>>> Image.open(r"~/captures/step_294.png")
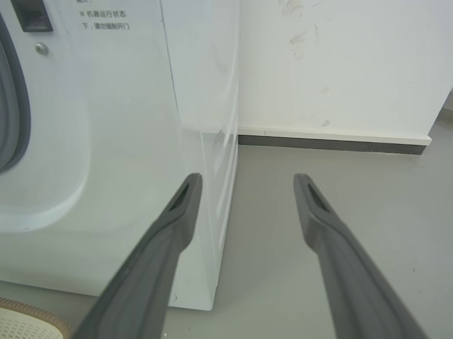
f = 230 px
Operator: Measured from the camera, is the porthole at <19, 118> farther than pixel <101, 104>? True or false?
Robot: true
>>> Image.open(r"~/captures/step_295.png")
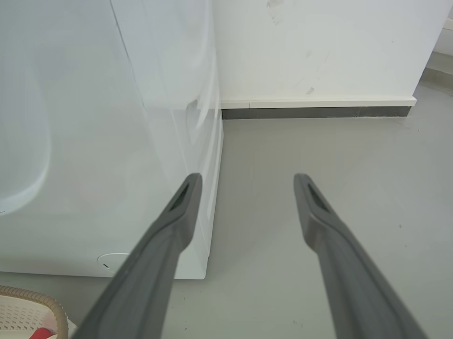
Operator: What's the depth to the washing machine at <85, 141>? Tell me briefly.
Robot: About 212 mm.
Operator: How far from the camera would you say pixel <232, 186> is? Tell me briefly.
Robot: Close to 642 mm.
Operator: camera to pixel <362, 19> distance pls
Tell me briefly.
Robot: Around 622 mm.
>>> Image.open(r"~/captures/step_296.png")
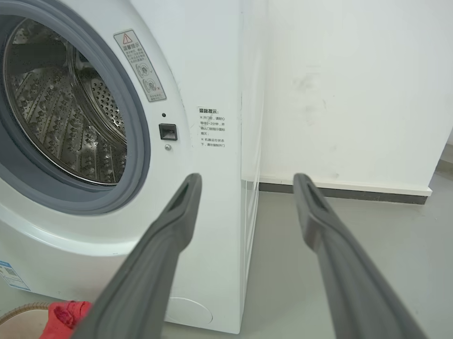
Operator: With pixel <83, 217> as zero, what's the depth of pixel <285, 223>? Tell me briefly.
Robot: Estimated 397 mm.
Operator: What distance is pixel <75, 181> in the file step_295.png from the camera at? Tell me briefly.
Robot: 252 mm or so.
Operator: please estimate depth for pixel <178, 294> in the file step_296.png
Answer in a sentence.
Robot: I'd estimate 465 mm.
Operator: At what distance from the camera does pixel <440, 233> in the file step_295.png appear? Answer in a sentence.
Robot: Pixel <440, 233> in the file step_295.png sits about 476 mm away.
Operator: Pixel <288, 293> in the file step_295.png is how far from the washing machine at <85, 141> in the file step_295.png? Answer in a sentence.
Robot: The distance is about 410 mm.
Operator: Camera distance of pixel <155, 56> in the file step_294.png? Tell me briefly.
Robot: Maybe 149 mm.
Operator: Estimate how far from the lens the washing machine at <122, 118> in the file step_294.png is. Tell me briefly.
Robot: Around 182 mm.
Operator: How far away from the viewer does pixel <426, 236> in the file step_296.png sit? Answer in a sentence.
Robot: I'd say 744 mm.
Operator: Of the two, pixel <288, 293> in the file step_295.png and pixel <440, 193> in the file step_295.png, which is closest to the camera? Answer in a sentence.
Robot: Pixel <288, 293> in the file step_295.png is nearer.
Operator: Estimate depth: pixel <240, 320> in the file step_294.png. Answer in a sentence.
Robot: It's 431 mm away.
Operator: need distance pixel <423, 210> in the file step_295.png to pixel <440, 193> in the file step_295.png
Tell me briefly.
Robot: Somewhere around 91 mm.
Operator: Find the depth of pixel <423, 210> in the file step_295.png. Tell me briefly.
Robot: About 525 mm from the camera.
